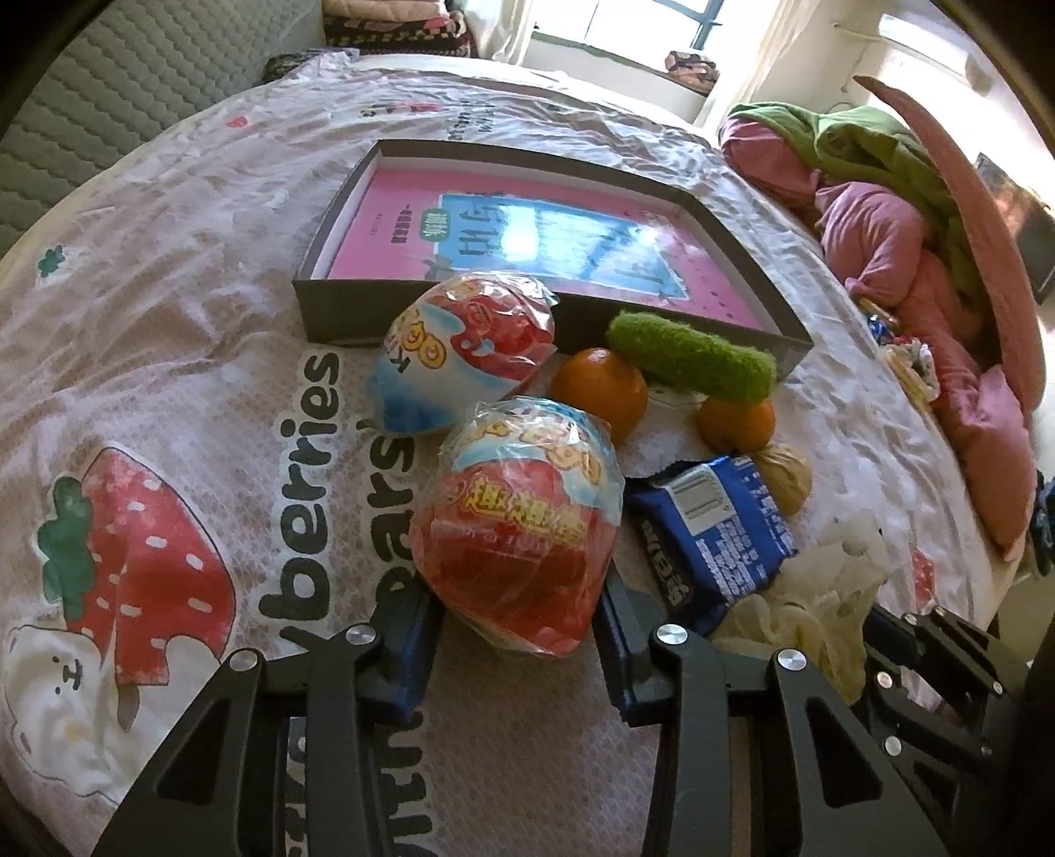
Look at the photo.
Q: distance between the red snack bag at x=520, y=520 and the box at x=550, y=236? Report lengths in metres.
0.234 m.

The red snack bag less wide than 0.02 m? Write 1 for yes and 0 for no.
0

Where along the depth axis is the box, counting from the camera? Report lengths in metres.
0.253 m.

